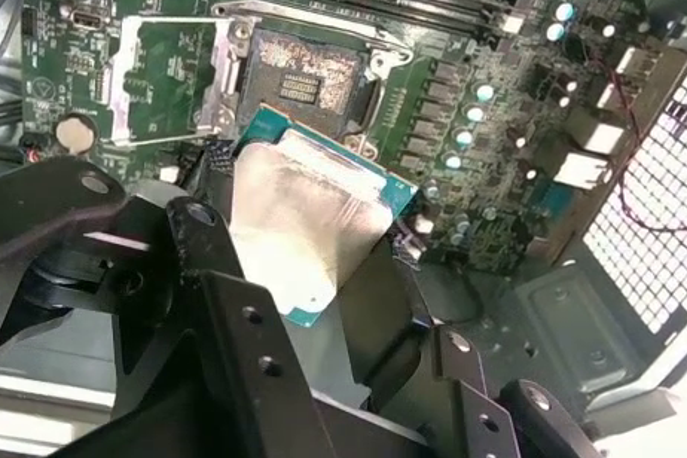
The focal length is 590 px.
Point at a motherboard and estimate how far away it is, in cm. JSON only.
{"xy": [431, 34], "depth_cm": 29.0}
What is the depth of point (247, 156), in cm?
13.7
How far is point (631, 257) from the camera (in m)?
0.276
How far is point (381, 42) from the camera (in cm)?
29.1
